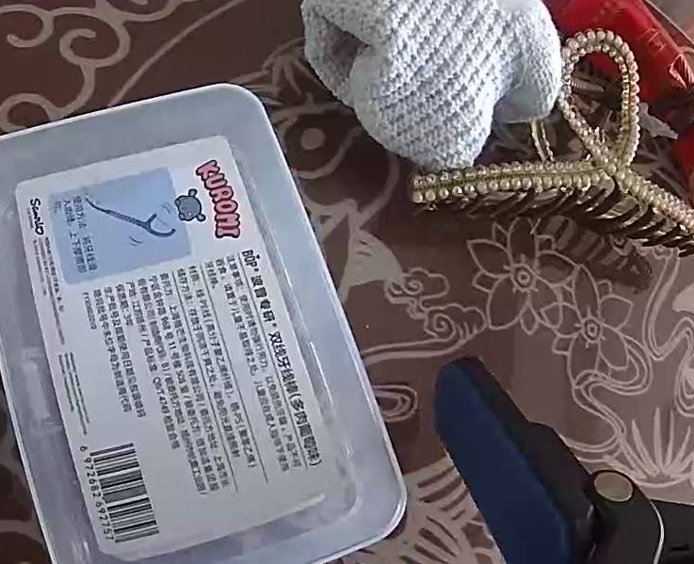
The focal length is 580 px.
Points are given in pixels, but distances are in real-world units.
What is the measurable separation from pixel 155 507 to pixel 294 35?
0.430ft

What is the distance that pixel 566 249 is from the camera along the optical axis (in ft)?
0.544

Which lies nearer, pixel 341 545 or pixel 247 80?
pixel 341 545

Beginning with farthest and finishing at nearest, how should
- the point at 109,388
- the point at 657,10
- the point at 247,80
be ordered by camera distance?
the point at 657,10 > the point at 247,80 > the point at 109,388

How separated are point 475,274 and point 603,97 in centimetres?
9.5

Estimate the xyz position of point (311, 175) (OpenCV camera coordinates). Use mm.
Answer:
(-9, -27, 147)

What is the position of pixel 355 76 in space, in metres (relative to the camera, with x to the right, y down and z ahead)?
(0.003, -0.048, 0.132)

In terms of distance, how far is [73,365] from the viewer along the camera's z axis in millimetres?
100

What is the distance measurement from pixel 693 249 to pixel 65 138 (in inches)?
7.18

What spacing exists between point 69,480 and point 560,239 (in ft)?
0.471

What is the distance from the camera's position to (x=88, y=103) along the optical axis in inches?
5.27

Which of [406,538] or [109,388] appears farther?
[406,538]

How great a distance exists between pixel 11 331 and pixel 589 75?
20.0 centimetres

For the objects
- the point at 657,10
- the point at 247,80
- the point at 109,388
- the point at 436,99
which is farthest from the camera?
the point at 657,10

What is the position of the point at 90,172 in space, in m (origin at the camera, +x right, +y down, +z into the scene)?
(-0.053, -0.022, 0.110)

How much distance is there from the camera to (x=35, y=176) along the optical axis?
0.107m

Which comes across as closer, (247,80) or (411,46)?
(411,46)

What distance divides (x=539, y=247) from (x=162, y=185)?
0.350ft

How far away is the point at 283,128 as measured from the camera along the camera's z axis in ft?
0.487

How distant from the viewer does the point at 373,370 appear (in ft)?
0.451

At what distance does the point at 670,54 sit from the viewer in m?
0.168

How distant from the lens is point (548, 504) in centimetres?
8.2

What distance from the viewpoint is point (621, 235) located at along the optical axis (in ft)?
0.557
